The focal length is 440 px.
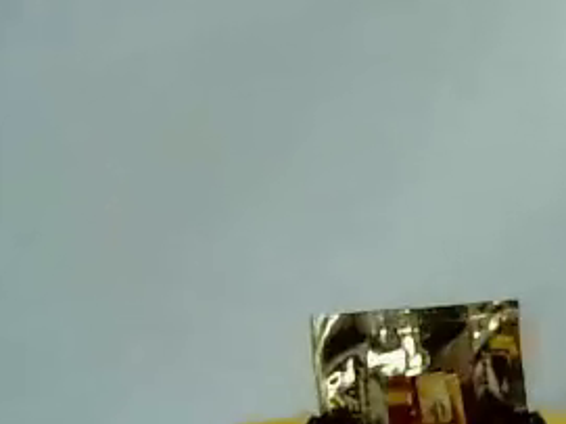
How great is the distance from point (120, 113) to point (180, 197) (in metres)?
0.08

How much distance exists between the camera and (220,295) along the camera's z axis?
173mm

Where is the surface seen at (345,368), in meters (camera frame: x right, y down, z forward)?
(0.017, 0.047, 0.127)

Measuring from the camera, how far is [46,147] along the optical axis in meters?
0.26

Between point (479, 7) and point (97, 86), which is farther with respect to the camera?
point (97, 86)

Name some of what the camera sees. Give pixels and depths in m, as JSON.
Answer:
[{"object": "gold foil packet", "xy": [420, 410], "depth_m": 0.113}, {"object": "white round table", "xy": [322, 95], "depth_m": 0.207}]

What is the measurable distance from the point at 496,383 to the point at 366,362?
0.04 meters

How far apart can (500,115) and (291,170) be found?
3.76 inches

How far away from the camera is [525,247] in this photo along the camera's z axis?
146 millimetres

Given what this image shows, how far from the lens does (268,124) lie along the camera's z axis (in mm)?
207

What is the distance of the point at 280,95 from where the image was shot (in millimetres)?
214

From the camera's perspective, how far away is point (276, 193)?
187 millimetres

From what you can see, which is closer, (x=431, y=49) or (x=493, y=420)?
(x=493, y=420)

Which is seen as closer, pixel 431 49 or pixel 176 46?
pixel 431 49

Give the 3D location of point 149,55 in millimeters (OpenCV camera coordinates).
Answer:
(-91, -99, 266)

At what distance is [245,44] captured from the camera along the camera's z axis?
242mm

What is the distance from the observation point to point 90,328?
185mm

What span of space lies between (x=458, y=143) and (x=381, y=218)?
0.157ft
